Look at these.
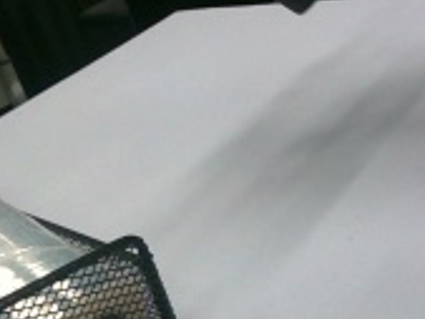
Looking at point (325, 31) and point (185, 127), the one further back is point (325, 31).
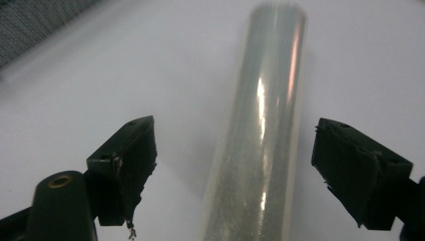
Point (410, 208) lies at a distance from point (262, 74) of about 11.6 cm.
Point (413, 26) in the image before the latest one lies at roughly 50.7 cm from the camera.
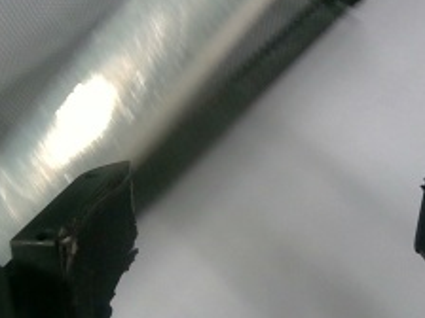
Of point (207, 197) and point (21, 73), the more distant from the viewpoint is point (21, 73).
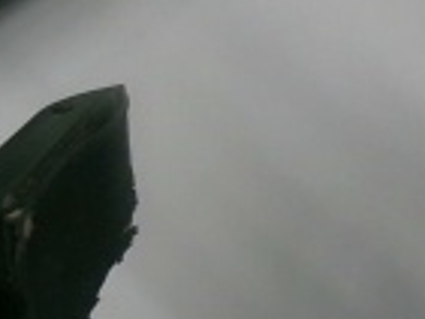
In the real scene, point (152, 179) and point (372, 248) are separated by 7.7 cm, point to point.
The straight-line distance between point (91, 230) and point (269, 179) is 14.6 cm.
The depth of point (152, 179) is 22.8 cm.
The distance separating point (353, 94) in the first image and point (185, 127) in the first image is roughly 13.5 cm.
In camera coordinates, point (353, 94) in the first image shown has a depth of 41.9 cm.
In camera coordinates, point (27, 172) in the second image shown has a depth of 18.8 cm.
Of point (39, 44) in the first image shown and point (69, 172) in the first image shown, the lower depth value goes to point (69, 172) in the first image shown.
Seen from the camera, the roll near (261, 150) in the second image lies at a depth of 13.7 cm.
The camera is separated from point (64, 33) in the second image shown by 24.5 cm.
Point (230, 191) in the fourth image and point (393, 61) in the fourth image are 7.8 cm apart.
